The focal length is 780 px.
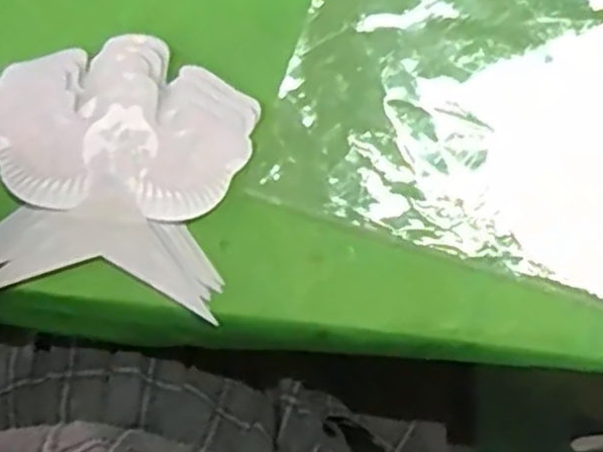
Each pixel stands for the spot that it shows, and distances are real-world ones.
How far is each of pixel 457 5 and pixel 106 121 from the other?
20.2cm

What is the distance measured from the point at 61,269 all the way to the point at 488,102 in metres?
0.244

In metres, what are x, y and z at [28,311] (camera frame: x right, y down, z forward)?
(-0.146, 0.046, 0.425)

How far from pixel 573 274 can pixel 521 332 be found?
4.1 cm

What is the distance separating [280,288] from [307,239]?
2.9 cm

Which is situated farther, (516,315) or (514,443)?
(514,443)

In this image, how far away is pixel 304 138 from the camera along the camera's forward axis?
41.2 cm

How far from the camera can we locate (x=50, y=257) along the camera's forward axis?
0.411m

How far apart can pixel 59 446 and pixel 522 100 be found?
0.290m

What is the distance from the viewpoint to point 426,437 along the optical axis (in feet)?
1.684

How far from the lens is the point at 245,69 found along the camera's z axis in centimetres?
42.7

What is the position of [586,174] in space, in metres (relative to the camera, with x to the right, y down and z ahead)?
(0.152, -0.027, 0.407)

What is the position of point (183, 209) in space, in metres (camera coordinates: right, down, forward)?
(-0.061, -0.009, 0.412)

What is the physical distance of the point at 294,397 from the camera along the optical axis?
466 mm

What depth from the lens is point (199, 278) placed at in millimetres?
408

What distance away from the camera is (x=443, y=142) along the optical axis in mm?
417

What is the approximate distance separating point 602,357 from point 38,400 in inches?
12.16

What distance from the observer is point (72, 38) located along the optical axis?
0.435 meters

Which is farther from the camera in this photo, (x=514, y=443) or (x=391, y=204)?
(x=514, y=443)

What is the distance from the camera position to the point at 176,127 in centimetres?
42.3
